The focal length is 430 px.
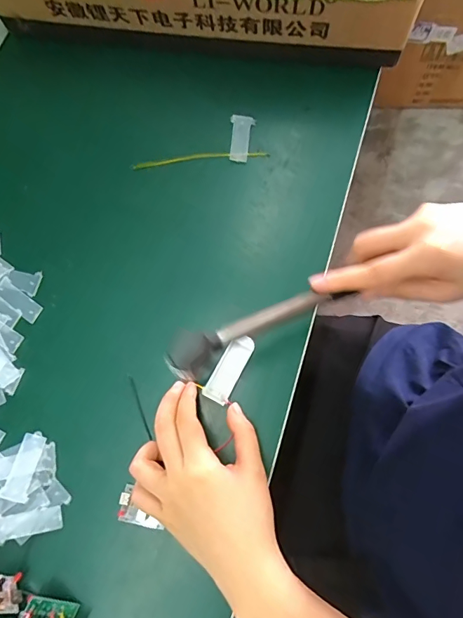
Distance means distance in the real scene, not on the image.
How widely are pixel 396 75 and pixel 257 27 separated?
952 millimetres

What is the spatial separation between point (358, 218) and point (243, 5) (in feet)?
2.919

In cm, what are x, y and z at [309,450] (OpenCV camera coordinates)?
(8.7, 15.8, 47.7)

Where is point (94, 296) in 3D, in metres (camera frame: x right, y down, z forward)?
(-0.118, -0.011, 0.368)

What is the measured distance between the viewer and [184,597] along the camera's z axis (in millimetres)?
306

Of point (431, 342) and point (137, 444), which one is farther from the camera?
point (431, 342)

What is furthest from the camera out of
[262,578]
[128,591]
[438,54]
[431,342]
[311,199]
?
[438,54]

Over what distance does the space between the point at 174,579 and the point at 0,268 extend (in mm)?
292

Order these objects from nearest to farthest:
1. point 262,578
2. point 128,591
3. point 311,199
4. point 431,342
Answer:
point 262,578, point 128,591, point 311,199, point 431,342

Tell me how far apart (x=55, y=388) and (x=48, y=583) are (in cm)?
14.1

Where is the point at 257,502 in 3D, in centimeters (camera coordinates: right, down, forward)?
(1.7, 13.1, 29.1)

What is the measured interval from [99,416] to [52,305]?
0.349 ft

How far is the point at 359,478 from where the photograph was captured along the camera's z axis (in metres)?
0.434

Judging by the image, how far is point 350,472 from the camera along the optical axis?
1.487ft

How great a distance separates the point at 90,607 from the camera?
0.308 m

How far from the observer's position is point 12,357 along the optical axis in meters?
0.357

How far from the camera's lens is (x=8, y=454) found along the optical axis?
0.333 meters

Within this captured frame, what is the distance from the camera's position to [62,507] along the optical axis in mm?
324

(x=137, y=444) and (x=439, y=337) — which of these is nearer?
(x=137, y=444)

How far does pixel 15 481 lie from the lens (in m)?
0.324

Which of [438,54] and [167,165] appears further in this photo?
[438,54]

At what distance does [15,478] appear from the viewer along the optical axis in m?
0.325

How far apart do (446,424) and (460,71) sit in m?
1.190
